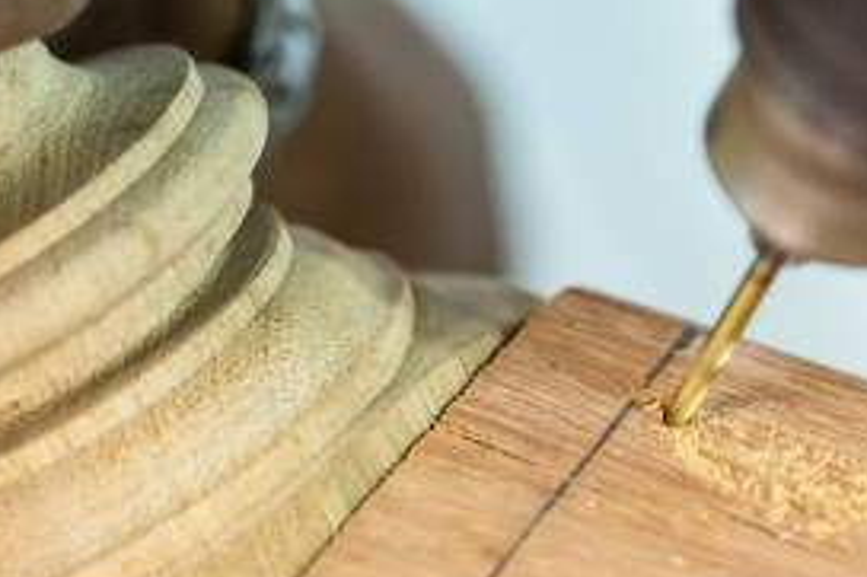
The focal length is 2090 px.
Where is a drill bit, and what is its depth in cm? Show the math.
Location: (725, 336)
Edge pixels: (670, 425), (772, 253)
Size in the image = √((772 − 670)² + (425 − 253)²) = 200 px
True size ≈ 2.5 cm
Distance = focal length × true size ÷ size in the image = 2090 × 2.5 ÷ 200 = 26.1 cm
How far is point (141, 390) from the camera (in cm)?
24.4
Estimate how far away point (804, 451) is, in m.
0.267
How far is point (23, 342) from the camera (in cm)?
23.5
